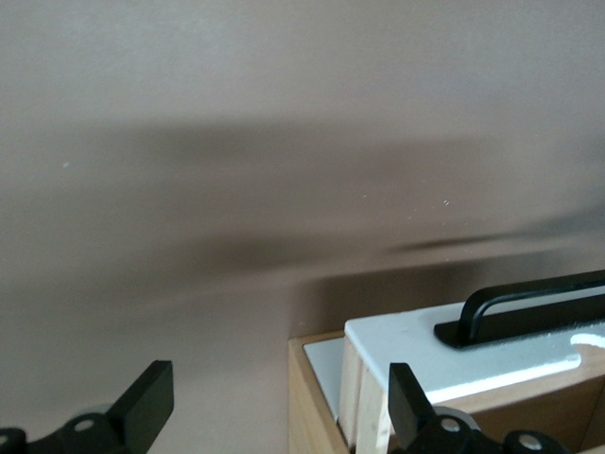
Depth-wise, of the point at (431, 253) and the point at (345, 436), the nearer is the point at (345, 436).
Depth-wise, of the point at (554, 342) and the point at (537, 240), the nearer is the point at (554, 342).
Relative to the camera, the point at (26, 231) sits at a depth of 28.8 centimetres.
The depth at the point at (517, 319) is 27.7 centimetres.
As the crow flies, the point at (97, 205) to the point at (537, 240) is 50.7 centimetres.
The distance of the point at (517, 319) from the point at (431, 253) is about 15.5 centimetres.
